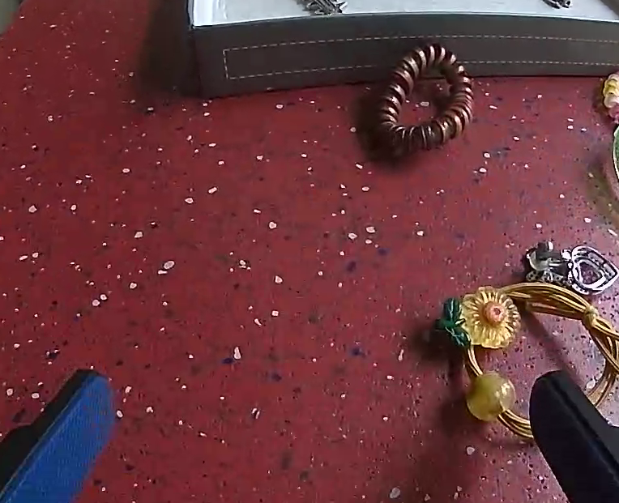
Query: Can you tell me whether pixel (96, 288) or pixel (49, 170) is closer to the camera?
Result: pixel (96, 288)
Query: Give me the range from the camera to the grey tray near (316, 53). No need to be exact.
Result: roughly 200mm
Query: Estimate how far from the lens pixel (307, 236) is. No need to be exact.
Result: roughly 168mm
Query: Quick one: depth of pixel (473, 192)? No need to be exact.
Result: roughly 179mm
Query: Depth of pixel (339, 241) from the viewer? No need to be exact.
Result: roughly 167mm
